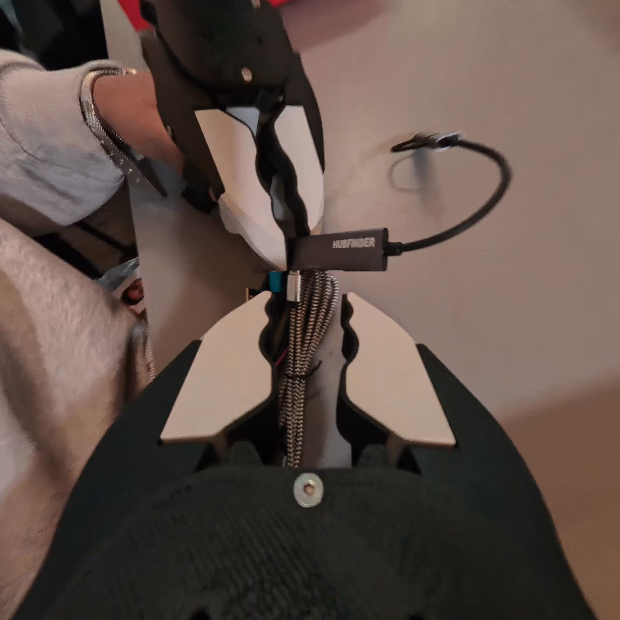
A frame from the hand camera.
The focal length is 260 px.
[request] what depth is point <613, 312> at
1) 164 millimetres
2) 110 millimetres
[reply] 1
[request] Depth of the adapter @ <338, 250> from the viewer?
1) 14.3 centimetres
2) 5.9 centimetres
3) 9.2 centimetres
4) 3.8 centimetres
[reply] 1
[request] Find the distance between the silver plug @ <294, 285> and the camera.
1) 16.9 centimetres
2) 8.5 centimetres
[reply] 1
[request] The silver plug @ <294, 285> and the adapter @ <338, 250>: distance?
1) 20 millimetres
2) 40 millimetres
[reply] 2
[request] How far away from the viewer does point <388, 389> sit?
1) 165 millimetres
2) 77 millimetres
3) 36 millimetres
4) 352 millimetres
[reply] 2
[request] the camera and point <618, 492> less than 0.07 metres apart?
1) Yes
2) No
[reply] 2
